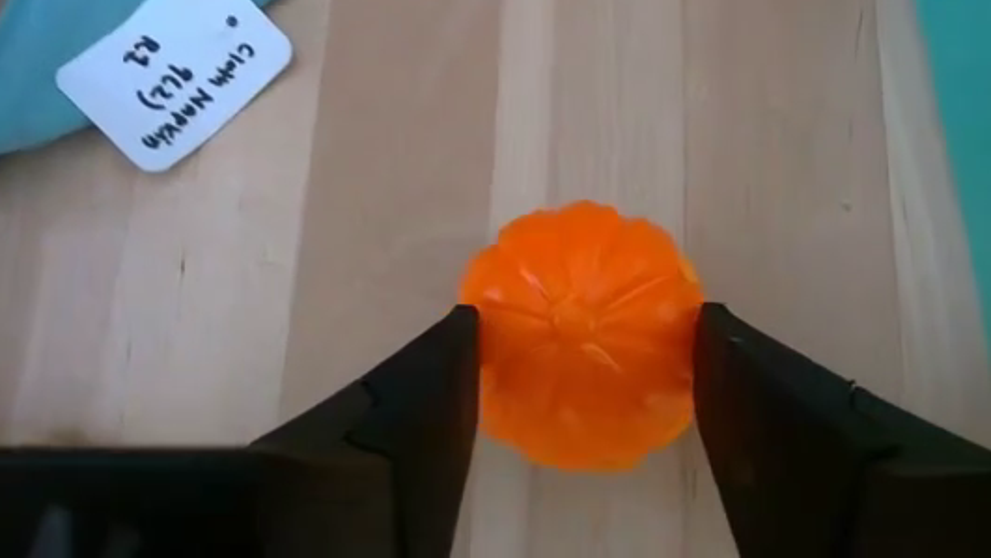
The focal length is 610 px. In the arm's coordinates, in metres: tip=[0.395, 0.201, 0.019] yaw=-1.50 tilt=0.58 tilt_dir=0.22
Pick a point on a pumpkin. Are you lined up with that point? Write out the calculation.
Pumpkin: at (585, 293)
Spot straight below the gripper: (589, 333)
Error right in the picture ≈ -0.001 m
Error up in the picture ≈ 0.007 m
Picture right, in the arm's axes = (cos(yaw), sin(yaw)) = (cos(-1.50), sin(-1.50)) = (0.071, -0.997)
Picture up, in the arm's axes = (-sin(yaw), cos(yaw)) = (0.997, 0.071)
Move = error right * picture right + error up * picture up = -0.001 * (0.071, -0.997) + 0.007 * (0.997, 0.071) = (0.007, 0.001) m
New position = tip + move = (0.395, 0.201) + (0.007, 0.001) = (0.402, 0.202) m
Distance to move = sqrt(0.007^2 + 0.001^2) = 0.007 m
Lined up (within 0.02 m)? 0.007 < 0.02, so yes
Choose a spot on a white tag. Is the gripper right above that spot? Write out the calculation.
White tag: at (161, 83)
Spot straight below the gripper: (589, 333)
Error right in the picture ≈ -0.107 m
Error up in the picture ≈ 0.065 m
Picture right, in the arm's axes = (cos(yaw), sin(yaw)) = (cos(-1.50), sin(-1.50)) = (0.071, -0.997)
Picture up, in the arm's axes = (-sin(yaw), cos(yaw)) = (0.997, 0.071)
Move = error right * picture right + error up * picture up = -0.107 * (0.071, -0.997) + 0.065 * (0.997, 0.071) = (0.057, 0.111) m
New position = tip + move = (0.395, 0.201) + (0.057, 0.111) = (0.452, 0.312) m
Distance to move = sqrt(0.057^2 + 0.111^2) = 0.125 m
Lined up (within 0.02 m)? 0.125 >= 0.02, so no
